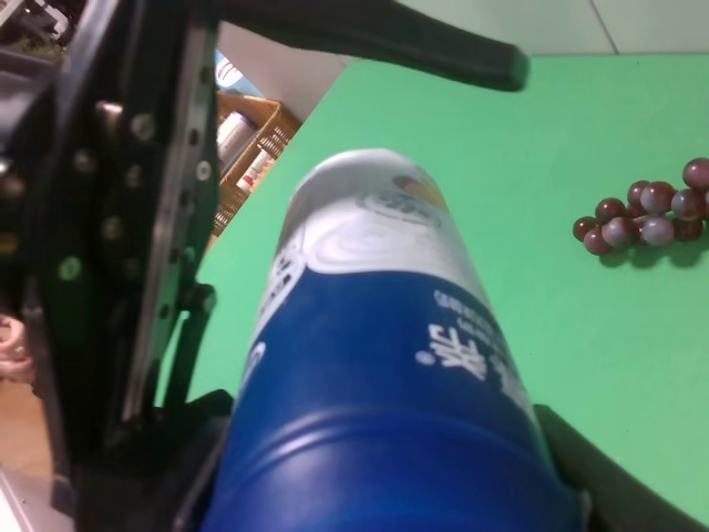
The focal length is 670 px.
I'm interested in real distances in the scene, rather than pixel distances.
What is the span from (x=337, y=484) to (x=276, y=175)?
0.755m

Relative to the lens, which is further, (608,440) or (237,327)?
(237,327)

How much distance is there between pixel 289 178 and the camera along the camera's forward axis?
0.785 meters

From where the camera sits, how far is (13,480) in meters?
1.693

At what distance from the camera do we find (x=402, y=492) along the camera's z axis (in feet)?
0.236

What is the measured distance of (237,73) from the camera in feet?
4.465

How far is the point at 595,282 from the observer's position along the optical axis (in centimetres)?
45.5

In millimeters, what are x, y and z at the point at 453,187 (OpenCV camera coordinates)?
(86, -70, 599)

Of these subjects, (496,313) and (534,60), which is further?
(534,60)

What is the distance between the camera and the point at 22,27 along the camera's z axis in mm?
3752

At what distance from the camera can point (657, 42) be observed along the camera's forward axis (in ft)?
1.742

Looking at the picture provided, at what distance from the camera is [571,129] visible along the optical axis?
0.553 metres

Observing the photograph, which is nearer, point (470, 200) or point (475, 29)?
point (470, 200)

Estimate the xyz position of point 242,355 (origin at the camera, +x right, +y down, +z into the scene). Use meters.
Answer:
(-0.110, 0.085, 0.646)

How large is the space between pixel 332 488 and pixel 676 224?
403mm

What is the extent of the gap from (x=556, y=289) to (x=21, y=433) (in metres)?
2.528

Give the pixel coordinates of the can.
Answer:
(377, 365)

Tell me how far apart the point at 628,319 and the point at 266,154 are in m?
0.896
